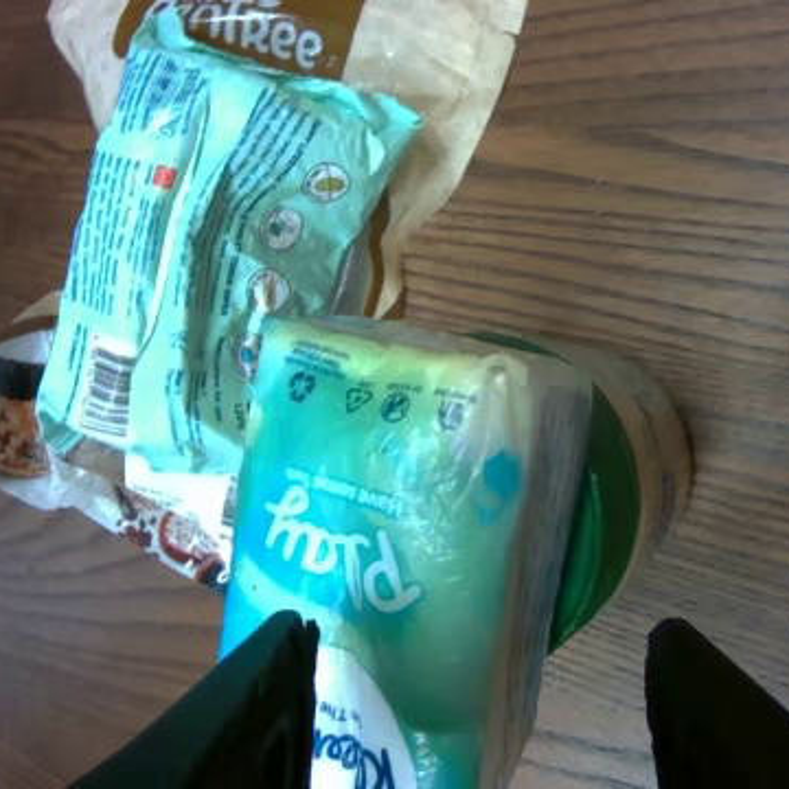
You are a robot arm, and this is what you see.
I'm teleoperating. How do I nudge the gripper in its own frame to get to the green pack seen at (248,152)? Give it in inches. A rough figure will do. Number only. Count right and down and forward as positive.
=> -2, -2, 5
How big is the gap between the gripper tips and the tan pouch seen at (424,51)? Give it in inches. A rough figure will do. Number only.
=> 7
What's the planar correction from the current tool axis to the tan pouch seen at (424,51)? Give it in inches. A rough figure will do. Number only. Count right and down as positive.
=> -1, -3
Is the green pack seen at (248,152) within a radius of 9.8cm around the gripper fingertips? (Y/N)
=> N
